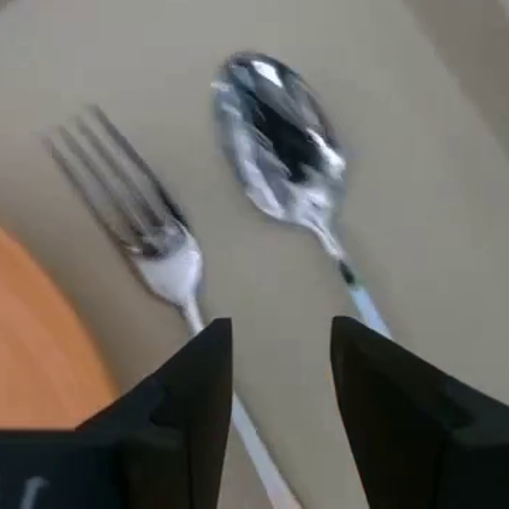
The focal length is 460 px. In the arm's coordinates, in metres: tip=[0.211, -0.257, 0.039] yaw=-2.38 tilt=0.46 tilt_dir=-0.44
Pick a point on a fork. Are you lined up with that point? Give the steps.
Fork: pixel (118, 185)
Going straight down, the gripper lands at: (289, 323)
Offset right in the image ≈ -0.057 m
Offset up in the image ≈ 0.045 m
Image right, in the arm's axes = (cos(yaw), sin(yaw)) = (cos(-2.38), sin(-2.38)) = (-0.724, -0.690)
Image up, in the arm's axes = (-sin(yaw), cos(yaw)) = (0.690, -0.724)
Move = offset right × image right + offset up × image up = -0.057 × (-0.724, -0.690) + 0.045 × (0.690, -0.724) = (0.072, 0.007) m
New position = tip + move = (0.211, -0.257) + (0.072, 0.007) = (0.283, -0.250) m
Length of the move = √(0.072² + 0.007²) = 0.072 m
Lined up (within 0.02 m)? 0.072 ≥ 0.02, so no
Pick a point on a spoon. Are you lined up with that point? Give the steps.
Spoon: pixel (279, 142)
Going straight down, the gripper lands at: (289, 323)
Offset right in the image ≈ -0.002 m
Offset up in the image ≈ 0.054 m
Image right, in the arm's axes = (cos(yaw), sin(yaw)) = (cos(-2.38), sin(-2.38)) = (-0.724, -0.690)
Image up, in the arm's axes = (-sin(yaw), cos(yaw)) = (0.690, -0.724)
Move = offset right × image right + offset up × image up = -0.002 × (-0.724, -0.690) + 0.054 × (0.690, -0.724) = (0.039, -0.038) m
New position = tip + move = (0.211, -0.257) + (0.039, -0.038) = (0.250, -0.295) m
Length of the move = √(0.039² + (-0.038)²) = 0.054 m
Lined up (within 0.02 m)? 0.054 ≥ 0.02, so no
